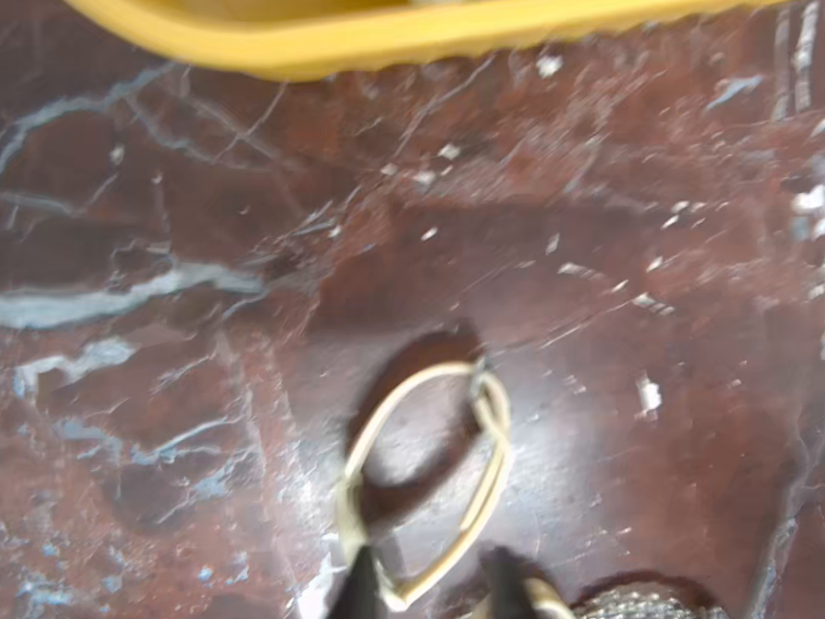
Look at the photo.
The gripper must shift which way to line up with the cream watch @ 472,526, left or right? Right.
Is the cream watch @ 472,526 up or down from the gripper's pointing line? Down.
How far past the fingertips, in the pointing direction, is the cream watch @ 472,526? Approximately 2.5in.
